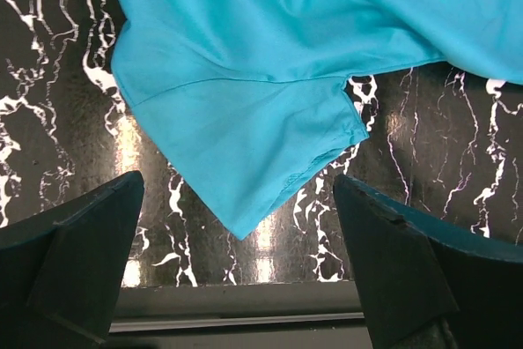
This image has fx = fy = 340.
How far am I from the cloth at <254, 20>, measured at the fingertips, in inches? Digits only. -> 5.8
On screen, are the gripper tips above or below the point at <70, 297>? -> above
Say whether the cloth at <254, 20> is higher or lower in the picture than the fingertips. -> higher
